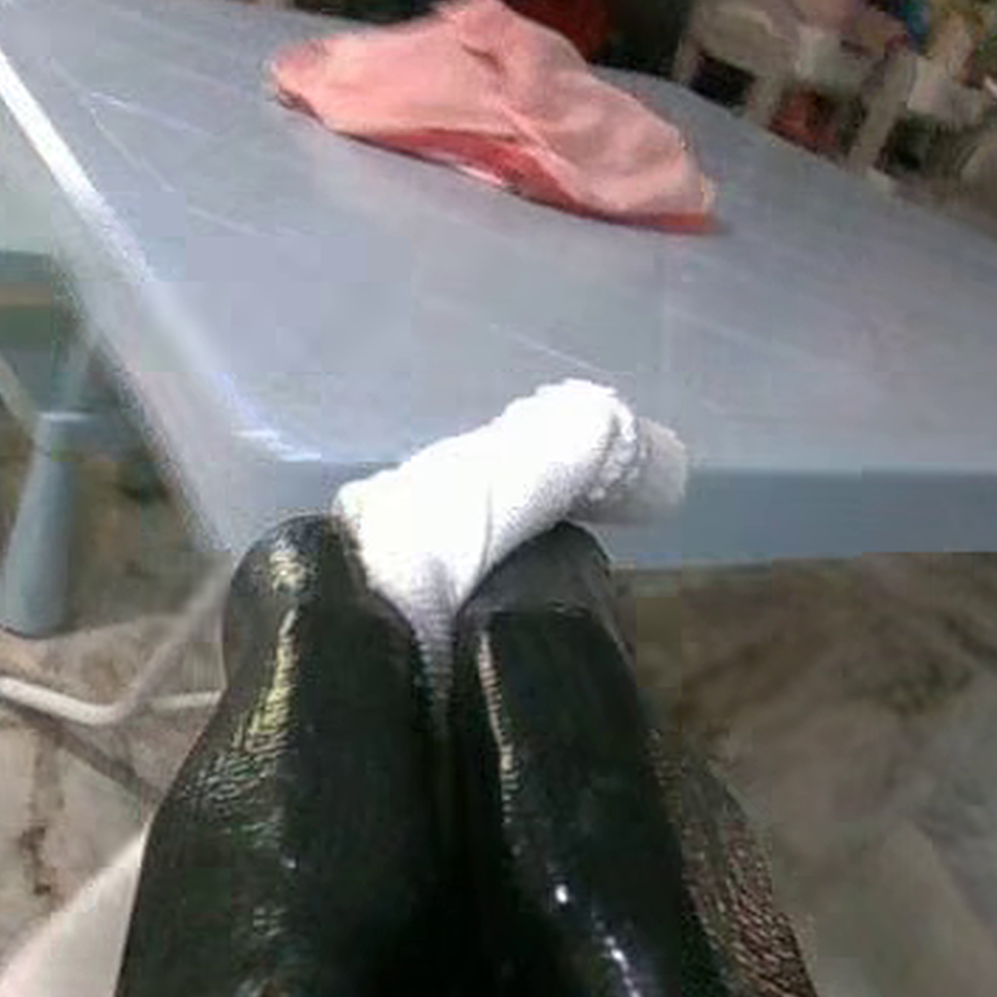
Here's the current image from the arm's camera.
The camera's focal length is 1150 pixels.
Based on the photo, the length of the pink cloth @ [474, 85] is estimated at 22.7 cm.
In reality, the pink cloth @ [474, 85] is 8.9 cm wide.
